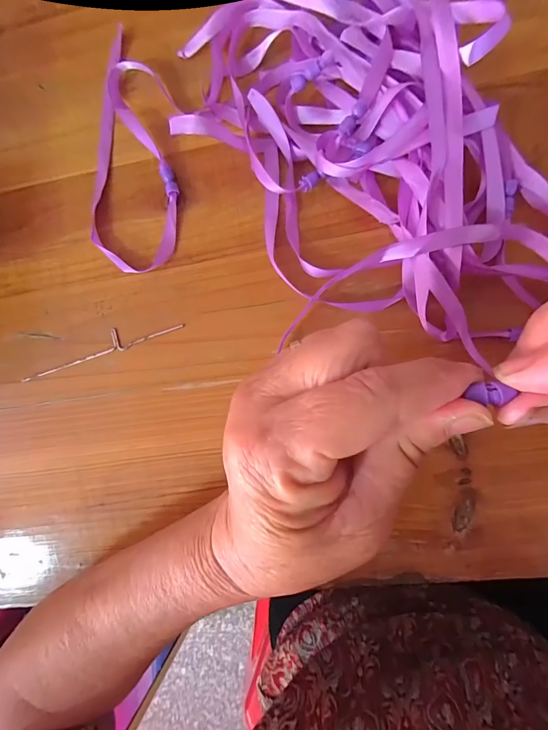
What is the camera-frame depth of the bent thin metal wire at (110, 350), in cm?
24.7
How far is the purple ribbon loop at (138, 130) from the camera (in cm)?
24.5
